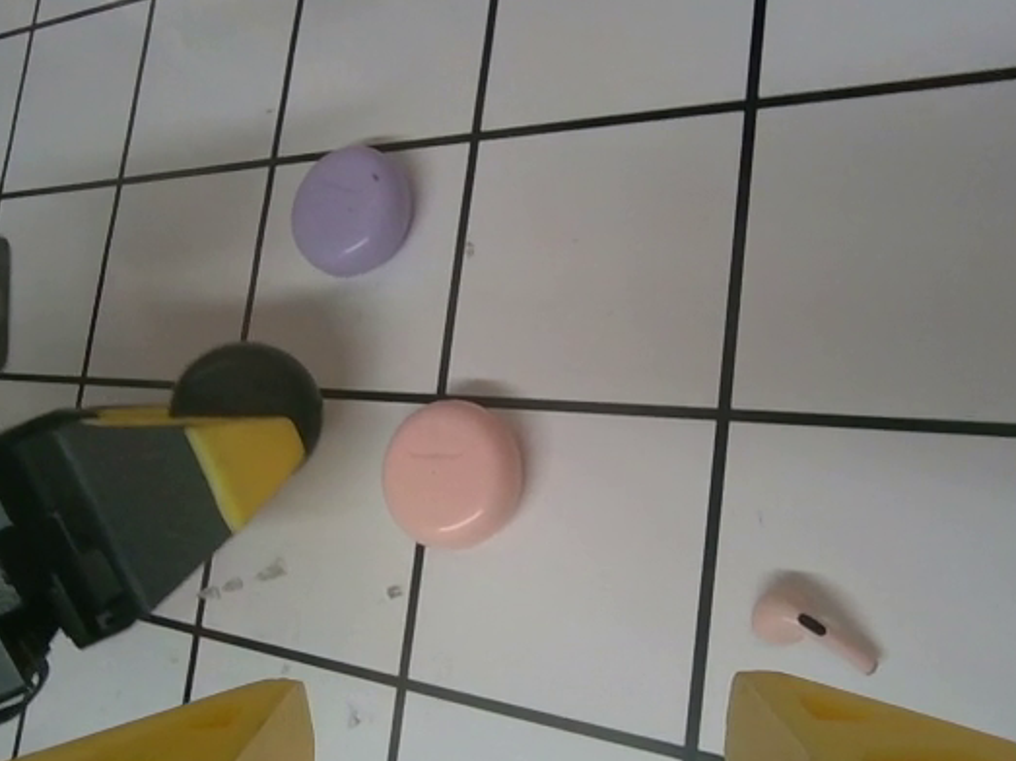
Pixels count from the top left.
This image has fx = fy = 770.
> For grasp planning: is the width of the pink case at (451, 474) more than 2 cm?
Yes
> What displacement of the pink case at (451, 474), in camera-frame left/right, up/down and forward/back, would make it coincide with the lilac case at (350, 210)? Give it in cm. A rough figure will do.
4 cm to the left, 10 cm up and 4 cm forward
